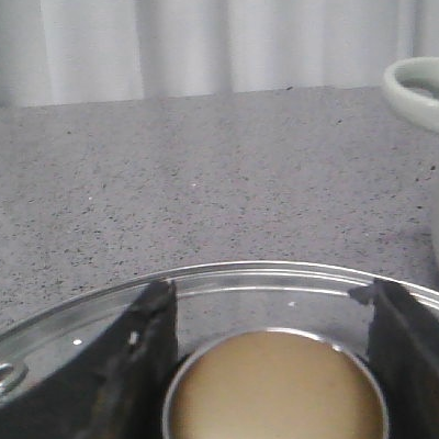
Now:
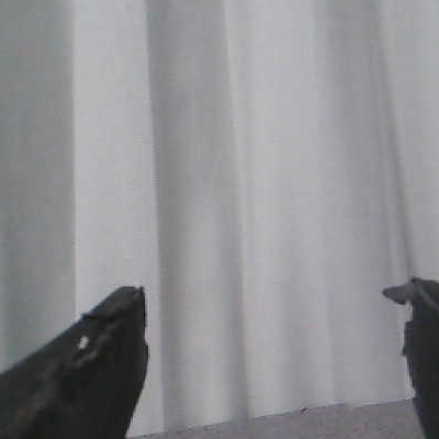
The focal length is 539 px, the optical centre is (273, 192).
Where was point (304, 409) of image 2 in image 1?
[290, 88]
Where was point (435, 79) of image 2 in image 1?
out of view
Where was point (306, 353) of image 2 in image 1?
[296, 28]
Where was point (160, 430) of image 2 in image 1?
[140, 97]
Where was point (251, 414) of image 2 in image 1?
[235, 89]
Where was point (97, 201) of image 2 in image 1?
out of view
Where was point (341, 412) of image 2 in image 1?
[327, 91]
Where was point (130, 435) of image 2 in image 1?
[109, 99]
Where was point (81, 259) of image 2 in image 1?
out of view
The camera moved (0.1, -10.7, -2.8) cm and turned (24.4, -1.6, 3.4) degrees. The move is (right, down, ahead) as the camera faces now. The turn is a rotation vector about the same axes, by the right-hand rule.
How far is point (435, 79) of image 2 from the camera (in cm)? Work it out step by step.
In image 1: out of view, so can't triangulate
Estimated depth ≈ 61.2 cm
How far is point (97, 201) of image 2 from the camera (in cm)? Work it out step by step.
In image 1: out of view, so can't triangulate
Estimated depth ≈ 57.6 cm
